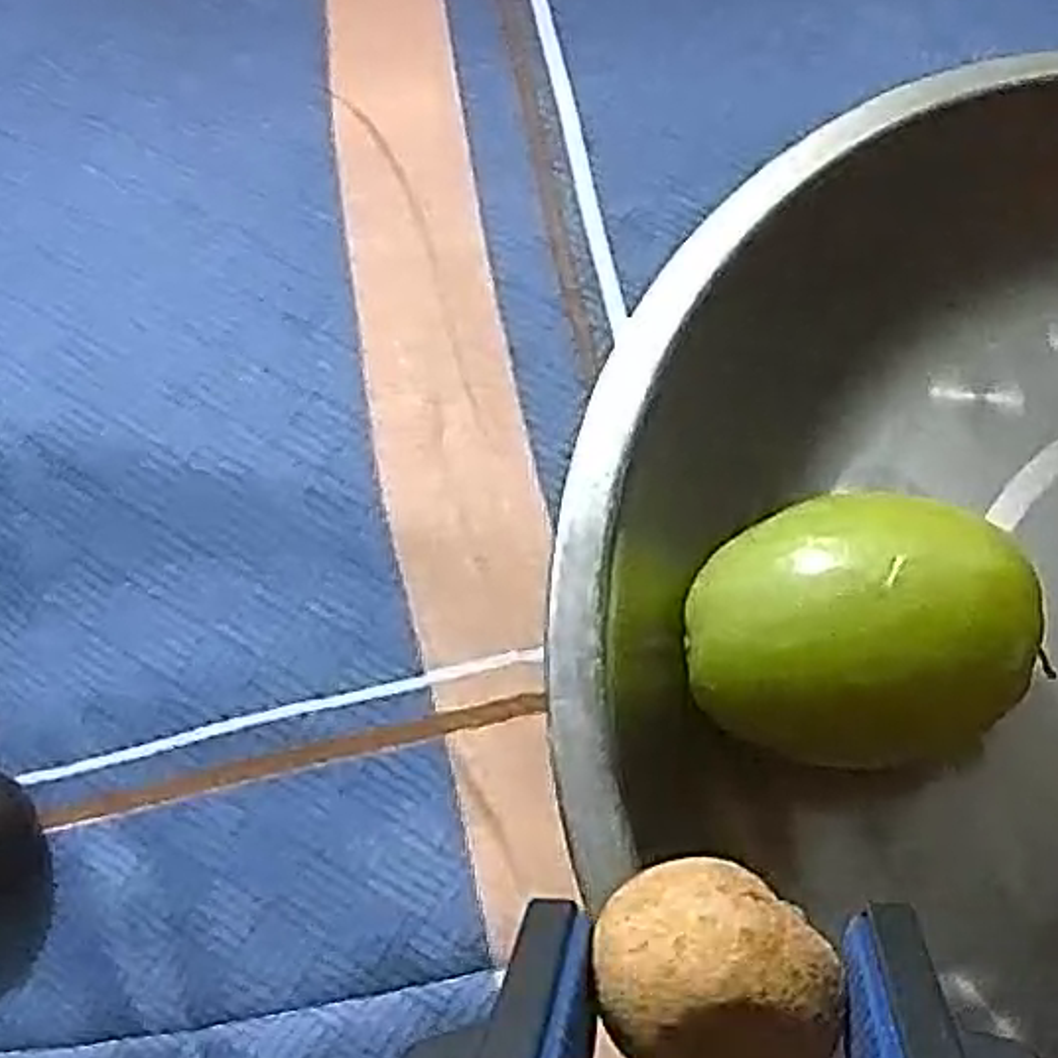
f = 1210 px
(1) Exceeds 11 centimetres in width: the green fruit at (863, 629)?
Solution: no
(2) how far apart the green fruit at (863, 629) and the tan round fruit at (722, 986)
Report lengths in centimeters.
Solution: 6.4 centimetres
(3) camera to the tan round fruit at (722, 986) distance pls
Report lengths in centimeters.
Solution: 11.2 centimetres
